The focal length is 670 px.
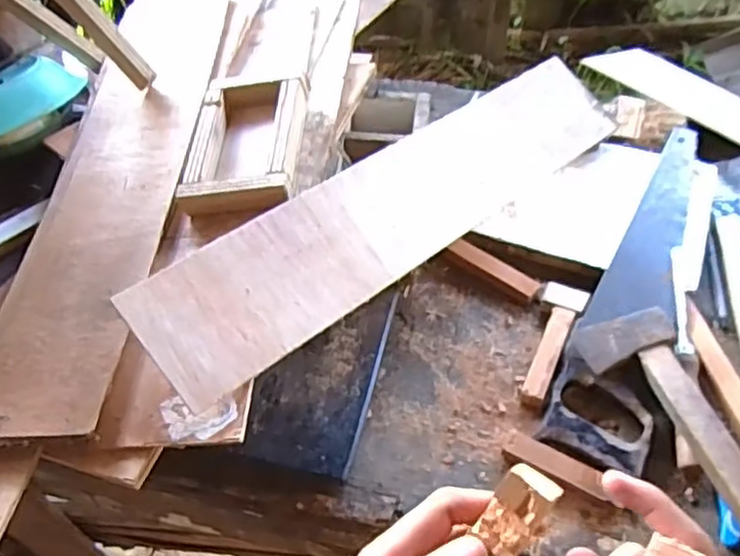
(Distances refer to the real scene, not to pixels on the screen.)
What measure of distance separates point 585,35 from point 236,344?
241.0 centimetres

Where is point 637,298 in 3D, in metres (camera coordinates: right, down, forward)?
(0.262, 0.021, 0.658)

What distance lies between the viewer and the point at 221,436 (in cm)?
50.2

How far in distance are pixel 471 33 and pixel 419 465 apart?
222.6 centimetres

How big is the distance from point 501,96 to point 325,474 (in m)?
0.469

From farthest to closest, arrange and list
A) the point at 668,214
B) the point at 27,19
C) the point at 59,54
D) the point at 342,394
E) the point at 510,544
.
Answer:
the point at 59,54 → the point at 27,19 → the point at 668,214 → the point at 342,394 → the point at 510,544

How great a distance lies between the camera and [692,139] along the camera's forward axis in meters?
0.795

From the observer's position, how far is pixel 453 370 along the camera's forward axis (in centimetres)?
63.8

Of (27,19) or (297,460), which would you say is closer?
(297,460)

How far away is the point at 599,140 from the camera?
78.7 centimetres

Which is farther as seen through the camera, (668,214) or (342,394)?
(668,214)

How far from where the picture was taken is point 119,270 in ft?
2.031

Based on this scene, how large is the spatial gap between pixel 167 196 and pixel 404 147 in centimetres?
24.3

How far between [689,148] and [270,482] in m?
0.607

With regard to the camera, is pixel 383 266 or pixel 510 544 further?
pixel 383 266

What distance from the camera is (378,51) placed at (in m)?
2.609

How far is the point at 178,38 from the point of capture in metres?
0.842

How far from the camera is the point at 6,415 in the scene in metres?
0.530

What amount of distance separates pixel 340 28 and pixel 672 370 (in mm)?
564

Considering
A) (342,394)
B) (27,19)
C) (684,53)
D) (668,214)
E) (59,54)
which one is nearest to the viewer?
(342,394)

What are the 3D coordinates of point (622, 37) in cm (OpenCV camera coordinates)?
(94.7, -90.1, 251.4)

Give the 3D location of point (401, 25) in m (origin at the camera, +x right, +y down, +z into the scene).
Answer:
(0.118, -0.961, 2.550)

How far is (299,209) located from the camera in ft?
1.994
